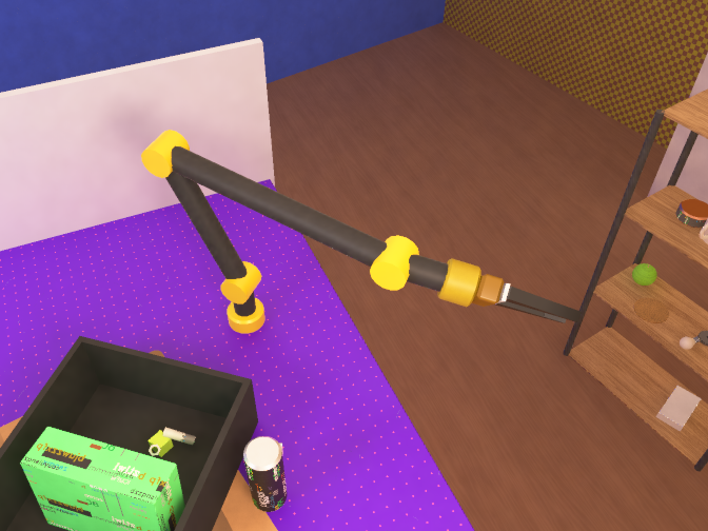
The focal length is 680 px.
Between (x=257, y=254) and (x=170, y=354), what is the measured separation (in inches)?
11.47

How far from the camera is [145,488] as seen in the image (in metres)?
0.85

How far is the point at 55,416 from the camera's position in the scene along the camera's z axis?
1032 millimetres

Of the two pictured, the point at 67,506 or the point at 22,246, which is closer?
the point at 67,506

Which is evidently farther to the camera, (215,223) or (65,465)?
(215,223)

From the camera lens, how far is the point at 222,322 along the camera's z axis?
1254 mm

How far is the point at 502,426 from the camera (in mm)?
2152

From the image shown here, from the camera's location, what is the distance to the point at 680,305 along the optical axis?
2.09 meters

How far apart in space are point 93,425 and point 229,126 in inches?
26.28

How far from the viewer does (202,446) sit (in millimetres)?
1069

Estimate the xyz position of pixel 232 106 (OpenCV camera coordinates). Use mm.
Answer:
(-253, -329, 1391)

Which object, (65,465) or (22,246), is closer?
(65,465)

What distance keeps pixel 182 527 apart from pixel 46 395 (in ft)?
1.03

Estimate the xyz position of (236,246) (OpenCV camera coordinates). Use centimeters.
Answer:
(-24.6, -4.1, 140.1)

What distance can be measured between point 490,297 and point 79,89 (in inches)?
33.32

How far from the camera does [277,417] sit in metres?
1.11

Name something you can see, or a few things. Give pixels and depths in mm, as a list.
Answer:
- can (266, 473): 912 mm
- battery (178, 436): 1046 mm
- box (101, 485): 852 mm

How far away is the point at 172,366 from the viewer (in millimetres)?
1039
